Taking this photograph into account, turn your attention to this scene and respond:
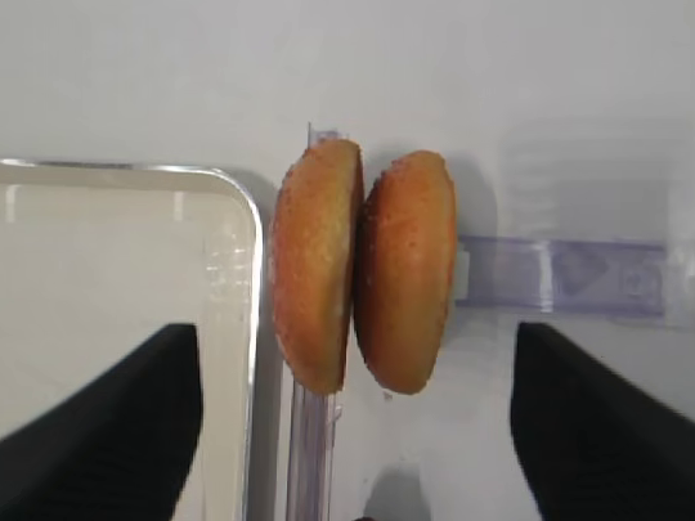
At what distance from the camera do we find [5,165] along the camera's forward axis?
0.304m

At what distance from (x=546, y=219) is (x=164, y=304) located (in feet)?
0.621

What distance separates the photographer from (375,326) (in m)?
0.214

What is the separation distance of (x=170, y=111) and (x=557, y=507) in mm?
269

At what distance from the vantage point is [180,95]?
12.29 inches

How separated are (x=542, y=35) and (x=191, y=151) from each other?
0.177 metres

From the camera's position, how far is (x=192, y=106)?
12.27 inches

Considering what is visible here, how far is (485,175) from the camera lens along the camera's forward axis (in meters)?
0.293

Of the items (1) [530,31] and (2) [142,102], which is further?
(2) [142,102]

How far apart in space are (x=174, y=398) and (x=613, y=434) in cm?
6.8

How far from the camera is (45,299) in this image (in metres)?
0.321

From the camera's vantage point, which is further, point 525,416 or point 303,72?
point 303,72

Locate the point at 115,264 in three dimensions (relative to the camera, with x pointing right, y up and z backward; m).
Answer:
(-0.116, -0.002, -0.317)

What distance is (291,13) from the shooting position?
11.97 inches

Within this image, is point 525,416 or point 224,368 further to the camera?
point 224,368

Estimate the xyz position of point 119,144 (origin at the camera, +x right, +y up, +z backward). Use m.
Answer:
(-0.115, 0.058, -0.317)

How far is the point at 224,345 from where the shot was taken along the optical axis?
1.022ft
